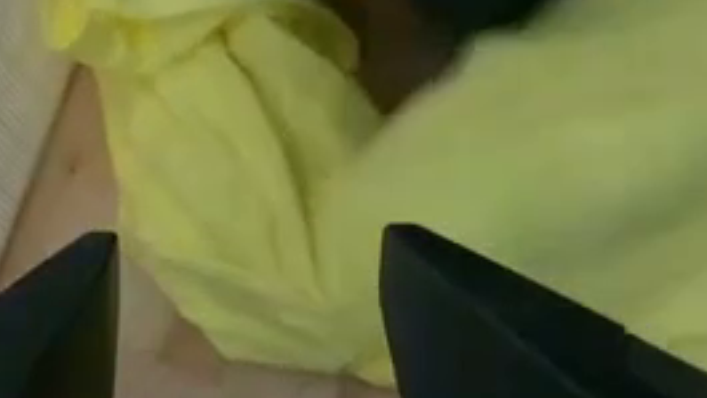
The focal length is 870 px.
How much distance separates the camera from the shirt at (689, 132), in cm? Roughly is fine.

Looks like 31 cm.

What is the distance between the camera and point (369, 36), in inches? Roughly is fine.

About 16 in from the camera.

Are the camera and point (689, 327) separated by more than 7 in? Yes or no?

yes

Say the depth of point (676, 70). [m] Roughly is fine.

It's about 0.30 m away.

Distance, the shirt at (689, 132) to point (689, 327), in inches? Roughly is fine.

Straight line: 3 in.

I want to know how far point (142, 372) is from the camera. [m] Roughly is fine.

I'd say 0.37 m.

